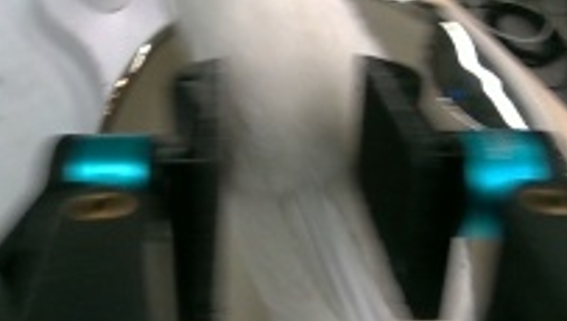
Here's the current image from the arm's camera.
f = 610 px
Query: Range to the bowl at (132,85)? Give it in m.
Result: It's about 0.170 m away.
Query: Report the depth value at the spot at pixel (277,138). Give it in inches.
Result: The depth is 4.1 in.
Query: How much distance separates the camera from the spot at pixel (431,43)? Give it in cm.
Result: 17.3 cm or so.
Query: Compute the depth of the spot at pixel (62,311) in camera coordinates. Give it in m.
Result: Estimated at 0.053 m.
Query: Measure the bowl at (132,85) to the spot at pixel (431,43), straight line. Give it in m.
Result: Just about 0.085 m.
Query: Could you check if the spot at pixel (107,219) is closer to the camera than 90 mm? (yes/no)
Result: yes
